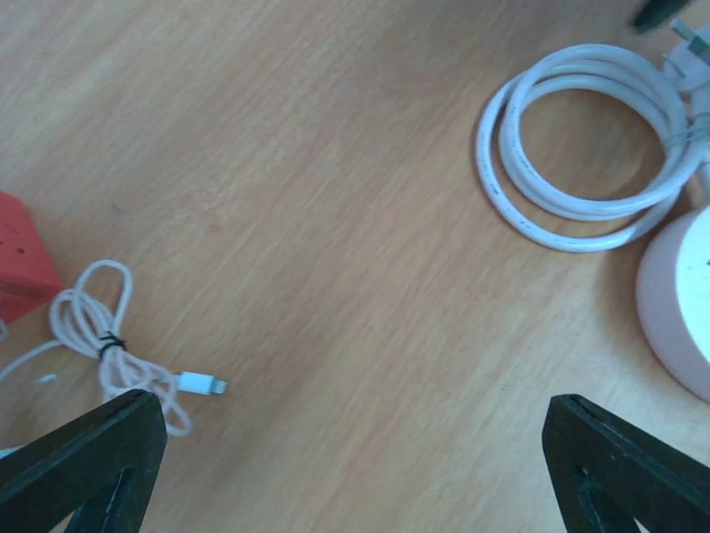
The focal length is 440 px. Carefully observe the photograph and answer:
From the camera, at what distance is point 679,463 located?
63 mm

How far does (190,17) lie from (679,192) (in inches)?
11.49

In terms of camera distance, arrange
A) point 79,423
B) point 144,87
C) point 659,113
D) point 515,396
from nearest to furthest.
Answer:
point 79,423, point 515,396, point 659,113, point 144,87

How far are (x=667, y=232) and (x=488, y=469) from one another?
0.136 m

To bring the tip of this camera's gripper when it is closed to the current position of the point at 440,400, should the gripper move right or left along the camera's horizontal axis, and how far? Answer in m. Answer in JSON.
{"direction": "right", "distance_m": 0.041}

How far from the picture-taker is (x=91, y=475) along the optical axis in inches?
2.78

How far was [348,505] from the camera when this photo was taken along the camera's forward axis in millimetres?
193

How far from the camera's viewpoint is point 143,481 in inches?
3.41

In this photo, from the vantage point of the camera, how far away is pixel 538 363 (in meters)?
0.204

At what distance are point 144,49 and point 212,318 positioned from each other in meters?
0.169

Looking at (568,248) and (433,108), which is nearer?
(568,248)

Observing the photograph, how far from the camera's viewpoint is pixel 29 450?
0.067 metres

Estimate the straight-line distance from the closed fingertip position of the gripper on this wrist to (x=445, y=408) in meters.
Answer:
0.119

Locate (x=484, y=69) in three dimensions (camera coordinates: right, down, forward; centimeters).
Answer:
(7.5, -10.9, 24.3)

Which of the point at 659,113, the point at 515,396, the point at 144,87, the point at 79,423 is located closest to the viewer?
the point at 79,423

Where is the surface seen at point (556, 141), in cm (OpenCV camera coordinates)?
(11.0, -6.5, 23.1)

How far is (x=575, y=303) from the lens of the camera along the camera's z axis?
21.0cm

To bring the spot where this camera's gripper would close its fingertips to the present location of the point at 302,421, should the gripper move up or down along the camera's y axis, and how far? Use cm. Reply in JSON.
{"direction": "down", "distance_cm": 4.0}

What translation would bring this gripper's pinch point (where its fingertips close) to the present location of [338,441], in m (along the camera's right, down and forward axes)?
(-0.006, 0.048, 0.105)

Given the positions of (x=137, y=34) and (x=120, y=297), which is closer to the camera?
(x=120, y=297)

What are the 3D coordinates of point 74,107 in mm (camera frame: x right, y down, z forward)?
(-160, -90, 250)

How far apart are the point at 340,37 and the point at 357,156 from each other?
0.077 m

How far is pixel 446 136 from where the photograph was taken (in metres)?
0.235

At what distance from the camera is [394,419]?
0.660 feet

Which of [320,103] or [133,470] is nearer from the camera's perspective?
[133,470]

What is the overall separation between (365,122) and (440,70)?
0.176ft

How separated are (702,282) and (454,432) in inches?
4.87
